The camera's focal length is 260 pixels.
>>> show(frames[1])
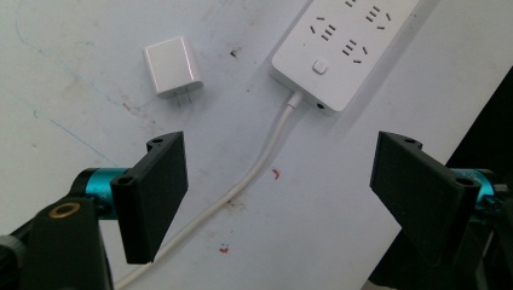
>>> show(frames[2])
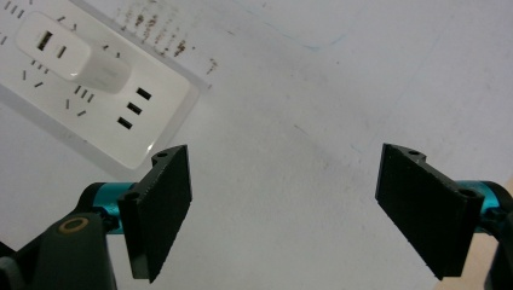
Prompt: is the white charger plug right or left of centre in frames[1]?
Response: left

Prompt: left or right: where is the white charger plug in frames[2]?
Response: left

